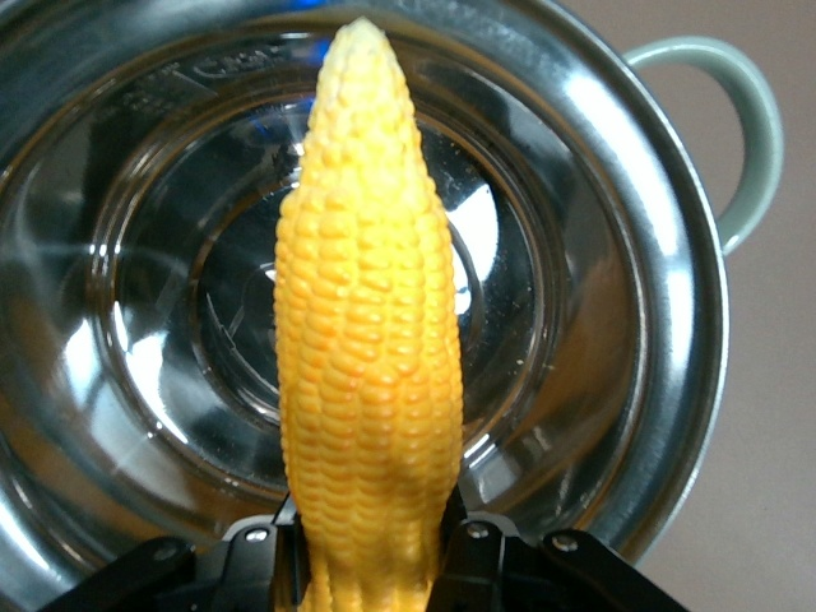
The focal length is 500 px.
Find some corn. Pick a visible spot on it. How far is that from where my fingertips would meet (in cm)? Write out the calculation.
Where the fingertips would meet: pixel (378, 487), depth: about 16.4 cm
Corn: pixel (366, 349), depth: about 11.4 cm
Ahead = object depth - fingertip depth = 11.4 - 16.4 = -5.0 cm
Right of the fingertips: about 0.1 cm
Down from the fingertips: about -5.0 cm
Total distance = sqrt(ahead^2 + right^2 + down^2) = sqrt((-5.0)^2 + 0.1^2 + (-5.0)^2) = 7.1 cm
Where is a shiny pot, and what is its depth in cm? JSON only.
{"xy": [154, 115], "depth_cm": 16.4}
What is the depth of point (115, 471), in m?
0.195
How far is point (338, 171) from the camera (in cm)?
10.8
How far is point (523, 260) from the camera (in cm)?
20.2
